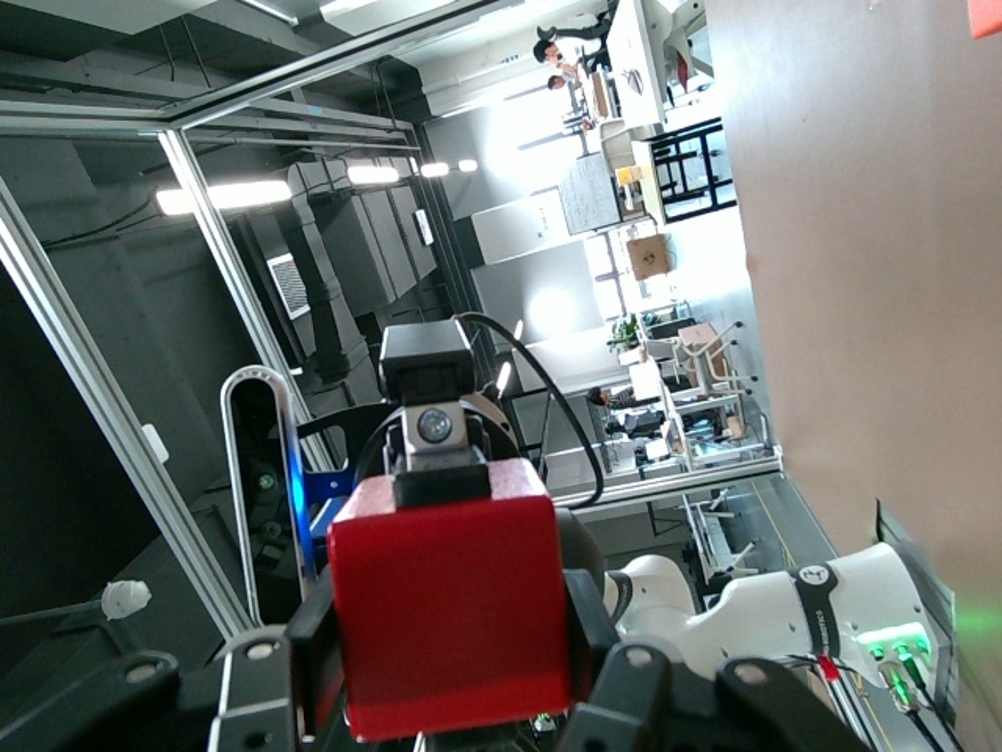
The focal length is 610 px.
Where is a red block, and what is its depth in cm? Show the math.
Location: (450, 607)
Edges: (339, 612), (563, 586)
Size in the image = √((563 - 339)² + (612 - 586)²) = 226 px
Real size ≈ 4.9 cm
Depth = focal length · real size / size in the image = 610 · 4.9 / 226 = 13.2 cm
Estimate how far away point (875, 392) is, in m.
0.789
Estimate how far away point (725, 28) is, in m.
1.083
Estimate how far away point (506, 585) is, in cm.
13.3
